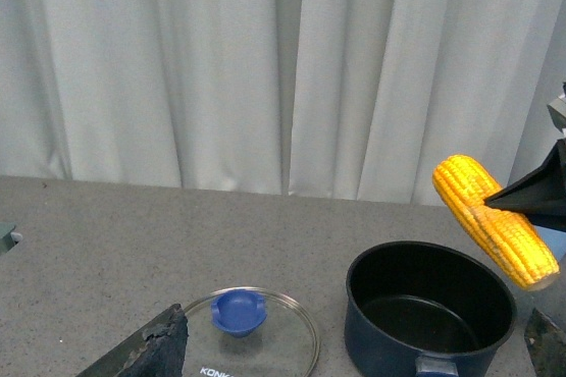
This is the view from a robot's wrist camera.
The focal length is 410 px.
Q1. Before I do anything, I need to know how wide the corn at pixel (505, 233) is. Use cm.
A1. around 3.7 cm

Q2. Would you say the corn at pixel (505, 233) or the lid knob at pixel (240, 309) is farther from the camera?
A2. the lid knob

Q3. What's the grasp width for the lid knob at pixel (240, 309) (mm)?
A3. around 53 mm

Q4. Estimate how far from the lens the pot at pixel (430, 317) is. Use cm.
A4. around 48.9 cm

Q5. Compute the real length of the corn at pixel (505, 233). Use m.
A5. around 0.142 m

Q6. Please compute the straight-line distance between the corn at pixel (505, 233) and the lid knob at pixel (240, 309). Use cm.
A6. around 26.2 cm

